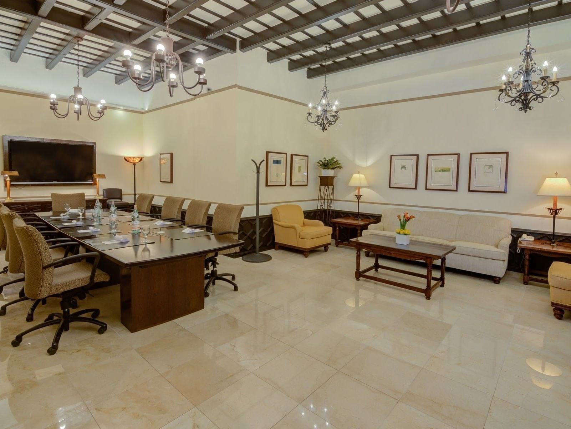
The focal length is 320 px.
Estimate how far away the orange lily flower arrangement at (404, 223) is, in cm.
441.8
